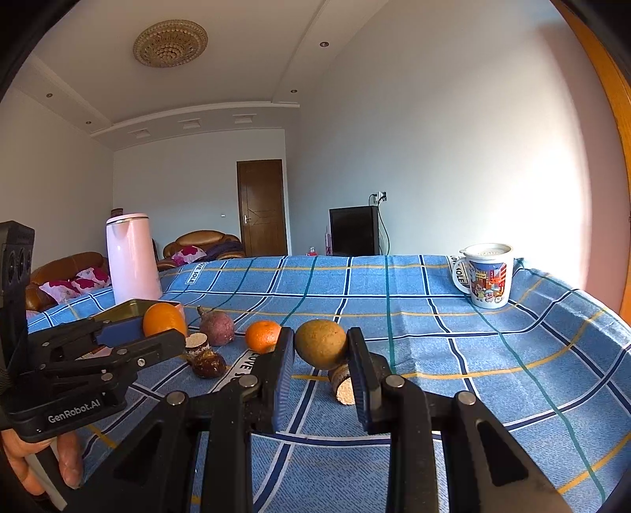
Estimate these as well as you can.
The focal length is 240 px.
please estimate depth for pixel (286, 177)
(Unit: meters) Tell me briefly. The camera is 4.44m from pixel (286, 177).
Is the brownish fruit at (322, 342) or is pixel (508, 231) the farther one from the camera? Tell me briefly. Farther: pixel (508, 231)
Okay, pixel (310, 233) versus pixel (111, 259): which one's closer to the camera? Tell me briefly. Pixel (111, 259) is closer.
Depth estimate for pixel (360, 171), please. (Unit: meters) Tell me briefly. I'd say 2.03m.
Does the gap between the lens and pixel (298, 144) exceed 4.5m? Reply YES or NO. NO
Say how far pixel (286, 177) is from the brownish fruit at (322, 342). (Unit: meters) Tell me briefly. It's about 4.76m.
